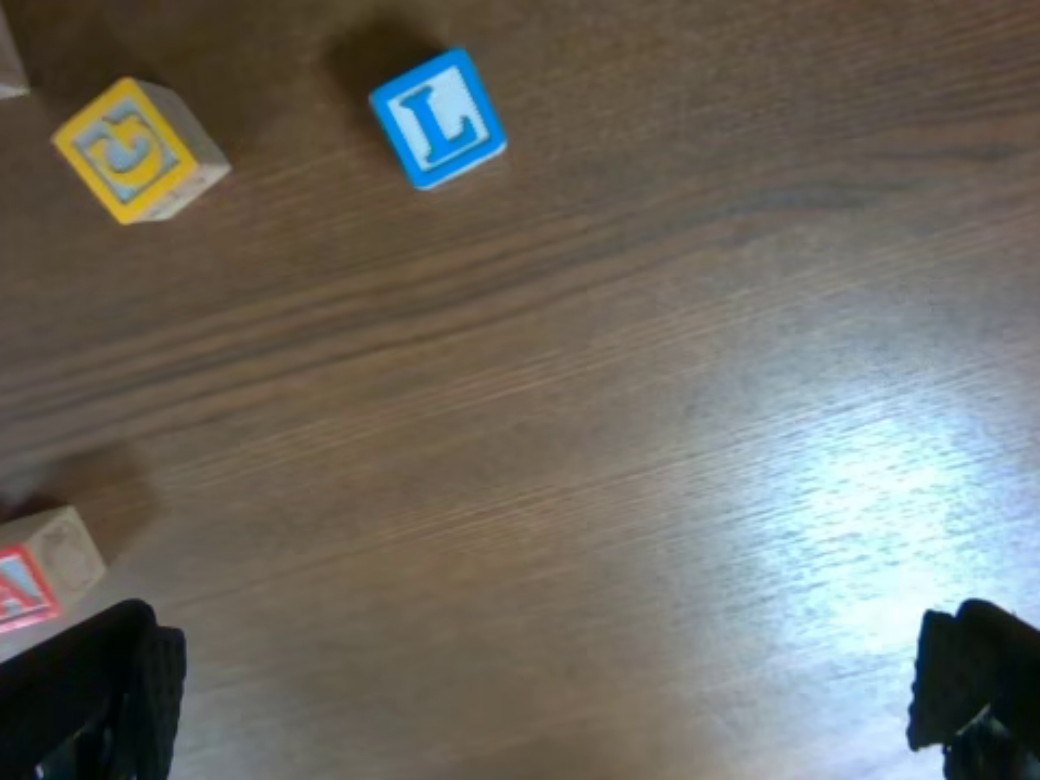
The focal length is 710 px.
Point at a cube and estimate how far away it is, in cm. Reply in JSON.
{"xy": [29, 570], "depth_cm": 23.9}
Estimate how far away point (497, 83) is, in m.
0.234
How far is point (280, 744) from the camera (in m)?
0.300
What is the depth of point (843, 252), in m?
0.252
